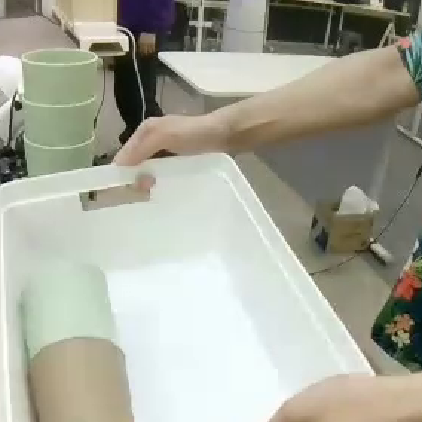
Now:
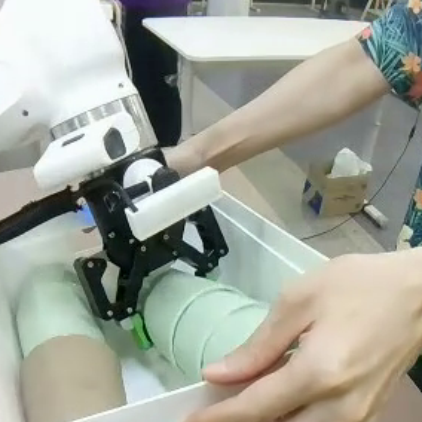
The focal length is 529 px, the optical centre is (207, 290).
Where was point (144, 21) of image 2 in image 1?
[159, 54]
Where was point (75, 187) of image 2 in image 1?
moved
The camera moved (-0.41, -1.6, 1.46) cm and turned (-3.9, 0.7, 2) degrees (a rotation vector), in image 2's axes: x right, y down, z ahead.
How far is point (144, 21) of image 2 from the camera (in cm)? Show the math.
In image 1: (159, 54)
Lens distortion: too large to triangulate
Depth by eye ≈ 201.7 cm
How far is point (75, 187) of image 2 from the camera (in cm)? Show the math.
In image 1: it moved, so can't triangulate
Depth by eye ≈ 43.0 cm
